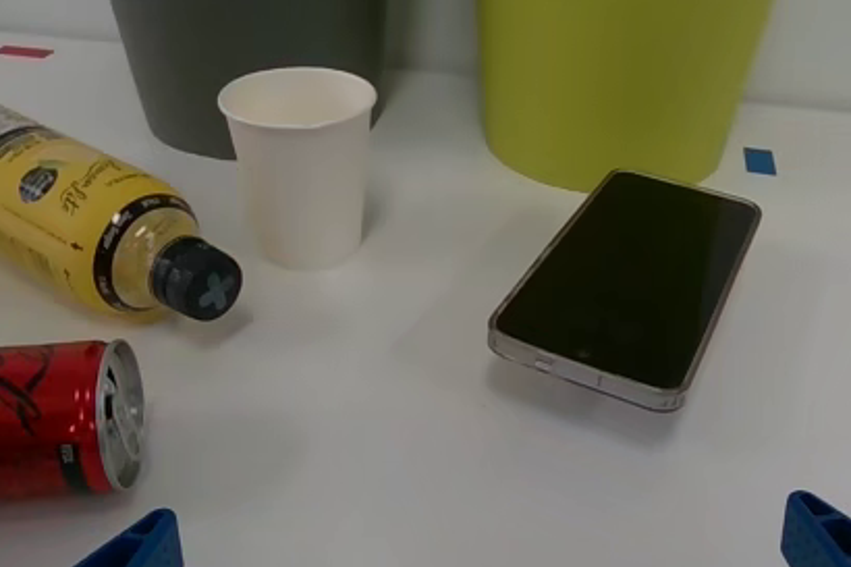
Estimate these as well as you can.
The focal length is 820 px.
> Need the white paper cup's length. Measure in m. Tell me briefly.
0.100 meters.
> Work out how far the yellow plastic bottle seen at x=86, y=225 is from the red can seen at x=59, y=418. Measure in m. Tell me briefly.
approx 0.105 meters
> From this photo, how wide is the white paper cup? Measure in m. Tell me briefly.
Approximately 0.059 meters.
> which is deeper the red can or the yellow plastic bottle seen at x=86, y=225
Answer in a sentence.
I'd go with the yellow plastic bottle.
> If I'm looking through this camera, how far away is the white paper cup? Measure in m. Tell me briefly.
Looks like 0.361 meters.
